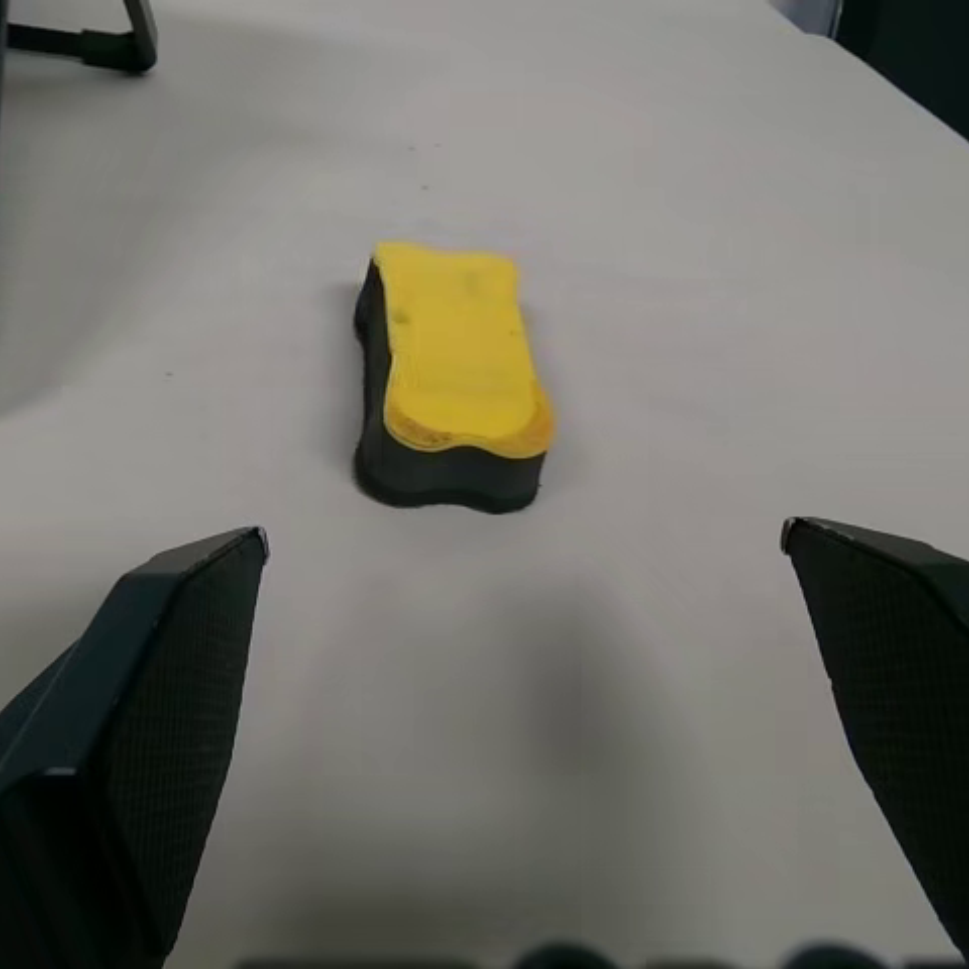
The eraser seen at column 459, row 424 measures 3.4 centimeters across.
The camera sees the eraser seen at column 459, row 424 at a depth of 14.6 centimeters.
